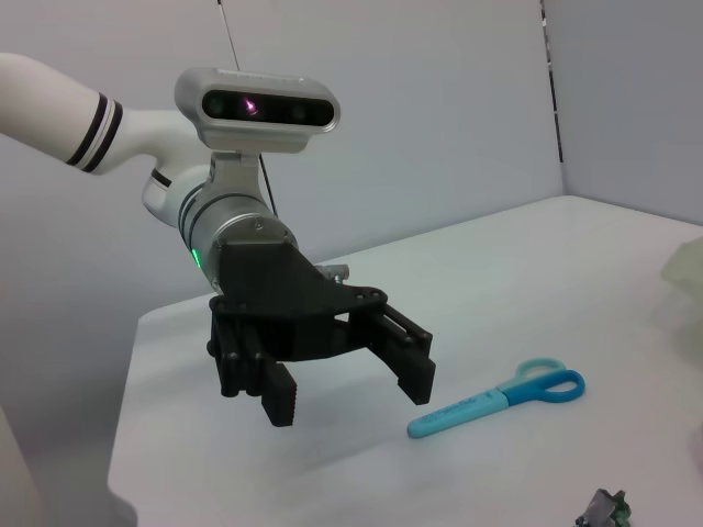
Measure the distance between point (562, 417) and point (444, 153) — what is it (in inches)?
20.81

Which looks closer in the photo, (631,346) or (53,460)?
(631,346)

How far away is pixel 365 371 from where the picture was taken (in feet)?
1.773

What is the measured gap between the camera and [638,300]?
558 mm

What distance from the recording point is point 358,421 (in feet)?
1.536

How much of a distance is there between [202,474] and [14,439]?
0.545 m

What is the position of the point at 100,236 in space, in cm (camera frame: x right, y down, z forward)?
(-31.6, -3.5, 82.1)

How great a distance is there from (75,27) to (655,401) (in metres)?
0.699

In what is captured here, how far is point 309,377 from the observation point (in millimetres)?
552

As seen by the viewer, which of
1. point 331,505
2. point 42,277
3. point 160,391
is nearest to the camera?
point 331,505

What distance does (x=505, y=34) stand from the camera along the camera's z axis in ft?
2.820

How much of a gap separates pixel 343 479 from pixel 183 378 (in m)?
0.254

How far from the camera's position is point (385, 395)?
0.495m

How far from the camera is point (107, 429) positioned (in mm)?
886

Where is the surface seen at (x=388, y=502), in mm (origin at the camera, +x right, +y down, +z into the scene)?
(17, 133, 376)

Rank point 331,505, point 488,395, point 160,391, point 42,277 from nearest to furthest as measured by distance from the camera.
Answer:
point 331,505 < point 488,395 < point 160,391 < point 42,277

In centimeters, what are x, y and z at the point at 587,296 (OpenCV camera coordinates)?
(20.1, 2.8, 58.8)

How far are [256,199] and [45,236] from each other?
0.486 m

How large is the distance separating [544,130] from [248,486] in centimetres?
66.4

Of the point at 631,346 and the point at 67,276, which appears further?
the point at 67,276

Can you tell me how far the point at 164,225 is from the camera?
0.833m

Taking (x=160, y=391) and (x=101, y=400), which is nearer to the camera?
(x=160, y=391)

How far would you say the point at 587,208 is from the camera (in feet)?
2.798
